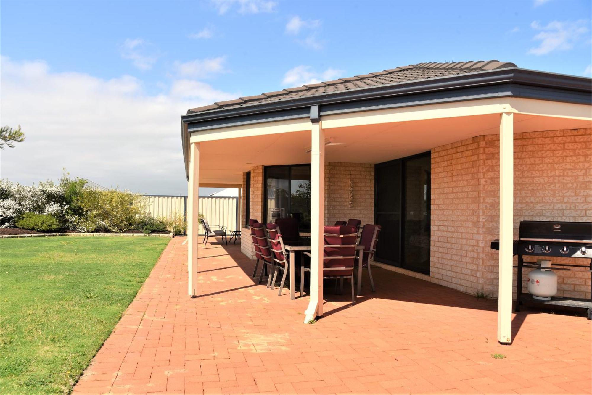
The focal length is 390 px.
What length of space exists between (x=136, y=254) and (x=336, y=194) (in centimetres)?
568

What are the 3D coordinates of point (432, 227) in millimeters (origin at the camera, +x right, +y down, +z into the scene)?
(2528, 559, 7168)

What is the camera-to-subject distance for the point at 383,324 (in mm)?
4492

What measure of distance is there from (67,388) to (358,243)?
711 cm

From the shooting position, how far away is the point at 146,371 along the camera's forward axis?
3.05 m

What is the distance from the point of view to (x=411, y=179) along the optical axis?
805cm

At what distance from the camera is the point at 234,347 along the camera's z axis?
3664mm

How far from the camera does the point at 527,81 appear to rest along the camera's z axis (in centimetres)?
382

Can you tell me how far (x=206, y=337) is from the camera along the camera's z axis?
3945 mm

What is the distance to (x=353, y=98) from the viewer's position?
448 cm

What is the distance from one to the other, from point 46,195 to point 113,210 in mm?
2945

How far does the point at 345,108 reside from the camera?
461 centimetres

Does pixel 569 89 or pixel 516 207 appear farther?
pixel 516 207

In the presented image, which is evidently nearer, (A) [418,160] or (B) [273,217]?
(A) [418,160]

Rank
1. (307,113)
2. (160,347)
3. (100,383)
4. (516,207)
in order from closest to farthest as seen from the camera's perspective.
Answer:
(100,383) → (160,347) → (307,113) → (516,207)

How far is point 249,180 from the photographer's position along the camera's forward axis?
459 inches

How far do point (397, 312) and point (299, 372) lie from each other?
232 centimetres

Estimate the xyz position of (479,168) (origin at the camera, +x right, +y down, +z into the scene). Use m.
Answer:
(2.80, -0.44, 5.89)

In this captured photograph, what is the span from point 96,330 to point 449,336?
3665 millimetres

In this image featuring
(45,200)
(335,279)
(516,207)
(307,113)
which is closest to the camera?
(307,113)

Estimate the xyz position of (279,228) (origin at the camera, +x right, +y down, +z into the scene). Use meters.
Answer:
(-0.30, 0.55, 6.96)

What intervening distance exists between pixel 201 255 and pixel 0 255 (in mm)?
4841

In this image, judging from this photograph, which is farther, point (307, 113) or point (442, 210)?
point (442, 210)
